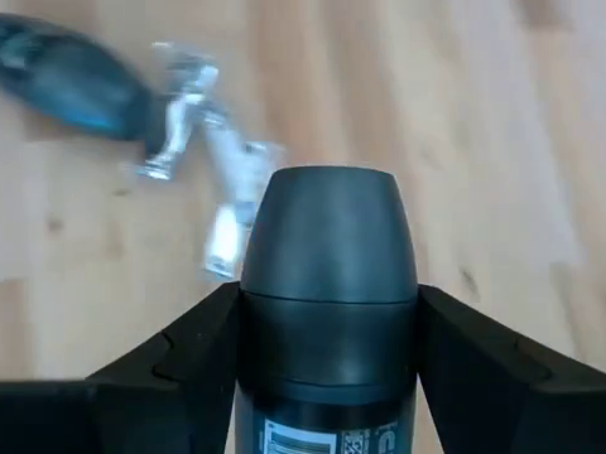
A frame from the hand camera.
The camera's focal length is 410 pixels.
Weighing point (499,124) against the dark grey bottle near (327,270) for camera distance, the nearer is the dark grey bottle near (327,270).
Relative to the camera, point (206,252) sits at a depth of 22 cm.
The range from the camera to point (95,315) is 21 cm.
